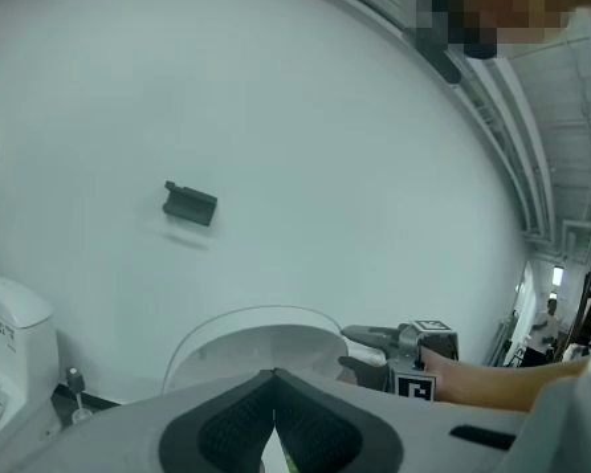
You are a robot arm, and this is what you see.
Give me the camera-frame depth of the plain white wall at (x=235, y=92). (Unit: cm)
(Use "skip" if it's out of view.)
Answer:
67.0 cm
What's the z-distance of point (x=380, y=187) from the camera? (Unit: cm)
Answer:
92.4 cm
